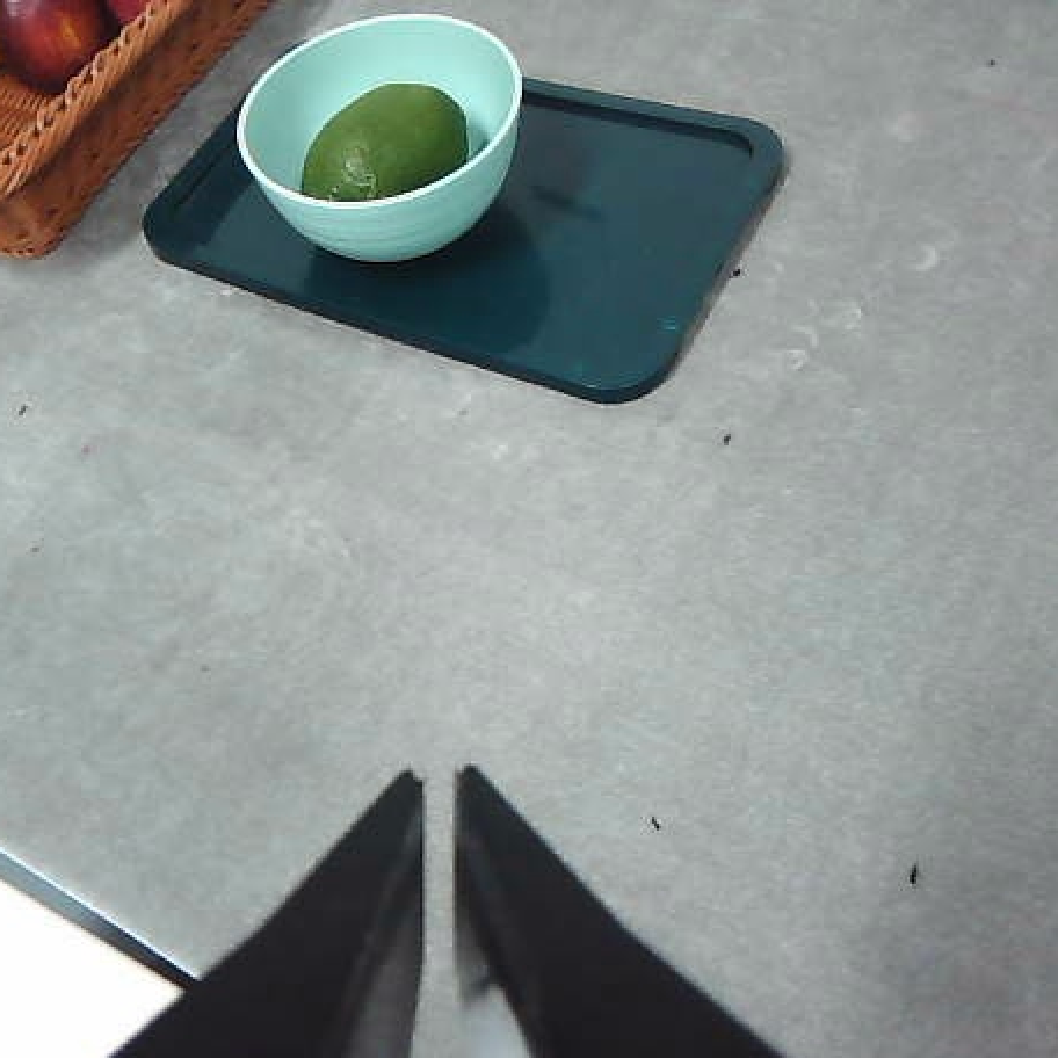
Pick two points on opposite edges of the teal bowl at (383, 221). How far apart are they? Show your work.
Real size ~ 11.6 cm
Edges: (237, 138), (516, 138)
Size in pixels = 516 - 237 = 279 px
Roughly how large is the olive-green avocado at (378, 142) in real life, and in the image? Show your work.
Real size ~ 6.6 cm
Edges: (312, 142), (467, 142)
Size in pixels = 467 - 312 = 155 px
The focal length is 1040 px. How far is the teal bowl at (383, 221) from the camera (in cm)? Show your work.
Depth = focal length * real size / size in pixels = 1040 * 11.6 / 279 = 43.2 cm
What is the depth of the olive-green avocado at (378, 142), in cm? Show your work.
Depth = focal length * real size / size in pixels = 1040 * 6.6 / 155 = 44.3 cm
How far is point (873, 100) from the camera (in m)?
0.478
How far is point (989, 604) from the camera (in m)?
0.347
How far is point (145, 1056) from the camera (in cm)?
6.9
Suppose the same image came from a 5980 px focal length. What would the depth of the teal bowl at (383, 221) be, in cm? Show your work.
Depth = focal length * real size / size in pixels = 5980 * 11.6 / 279 = 248.6 cm
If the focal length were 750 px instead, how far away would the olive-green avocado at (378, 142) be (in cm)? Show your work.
Depth = focal length * real size / size in pixels = 750 * 6.6 / 155 = 31.9 cm
